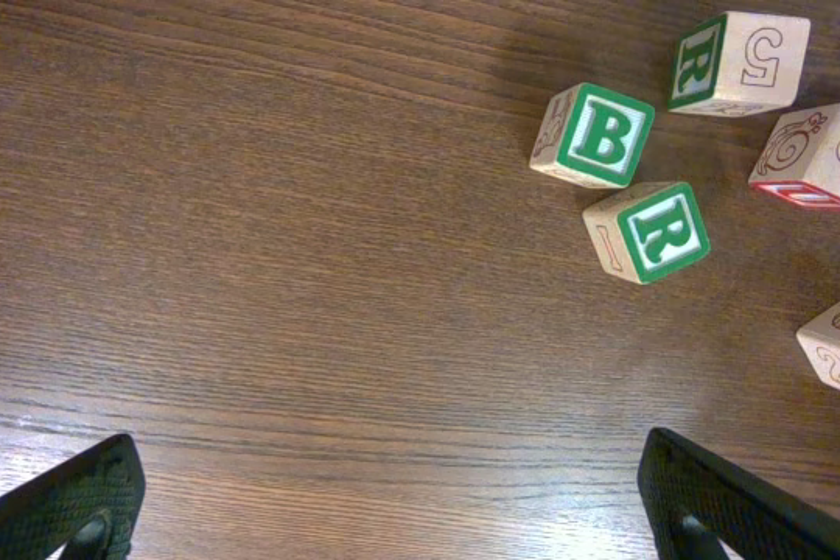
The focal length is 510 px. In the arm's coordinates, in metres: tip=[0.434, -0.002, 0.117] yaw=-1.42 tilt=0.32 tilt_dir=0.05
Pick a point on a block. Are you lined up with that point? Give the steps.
Block: at (741, 53)
Spot straight below the gripper: (384, 319)
Error right in the picture ≈ 0.125 m
Error up in the picture ≈ 0.103 m
Picture right, in the arm's axes = (cos(yaw), sin(yaw)) = (cos(-1.42), sin(-1.42)) = (0.150, -0.989)
Picture up, in the arm's axes = (-sin(yaw), cos(yaw)) = (0.989, 0.150)
Move = error right × picture right + error up × picture up = 0.125 × (0.150, -0.989) + 0.103 × (0.989, 0.150) = (0.121, -0.108) m
Goal = tip + move = (0.434, -0.002) + (0.121, -0.108) = (0.555, -0.110) m
Length of the move = √(0.121² + (-0.108)²) = 0.162 m
Lined up (within 0.02 m)? 0.162 ≥ 0.02, so no
